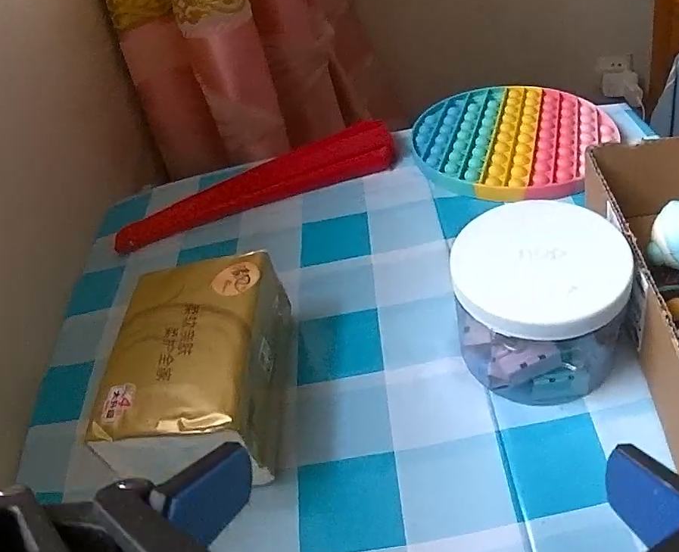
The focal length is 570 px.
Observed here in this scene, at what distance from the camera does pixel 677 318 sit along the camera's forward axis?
29.2cm

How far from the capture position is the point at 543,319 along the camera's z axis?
9.99 inches

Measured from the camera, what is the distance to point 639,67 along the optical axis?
113.8 cm

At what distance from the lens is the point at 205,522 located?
0.381ft

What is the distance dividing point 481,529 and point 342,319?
0.174m

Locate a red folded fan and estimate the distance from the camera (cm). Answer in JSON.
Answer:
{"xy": [260, 185], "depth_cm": 51.1}

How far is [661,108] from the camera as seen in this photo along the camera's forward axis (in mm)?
1000

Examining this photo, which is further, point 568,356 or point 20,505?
point 568,356

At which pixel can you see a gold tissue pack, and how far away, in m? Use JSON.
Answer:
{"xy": [193, 359], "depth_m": 0.299}

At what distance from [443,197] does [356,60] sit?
68.3cm

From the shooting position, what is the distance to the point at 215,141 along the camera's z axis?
0.700 metres

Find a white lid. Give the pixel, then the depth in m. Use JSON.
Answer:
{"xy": [541, 300], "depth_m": 0.262}

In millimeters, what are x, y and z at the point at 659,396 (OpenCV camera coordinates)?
(171, 64, 264)

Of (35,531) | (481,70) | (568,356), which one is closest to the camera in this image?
(35,531)

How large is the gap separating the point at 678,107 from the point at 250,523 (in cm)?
110.1

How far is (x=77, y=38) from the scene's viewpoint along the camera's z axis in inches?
21.14

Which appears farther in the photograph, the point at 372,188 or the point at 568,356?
the point at 372,188

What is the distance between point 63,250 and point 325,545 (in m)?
0.369

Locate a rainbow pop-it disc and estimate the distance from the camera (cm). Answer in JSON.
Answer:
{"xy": [515, 140], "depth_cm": 48.5}

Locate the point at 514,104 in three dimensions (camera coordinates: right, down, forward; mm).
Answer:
(173, -178, 539)

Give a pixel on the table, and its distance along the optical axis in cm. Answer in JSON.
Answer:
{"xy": [404, 488], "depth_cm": 28.0}

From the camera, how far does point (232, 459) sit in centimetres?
13.2
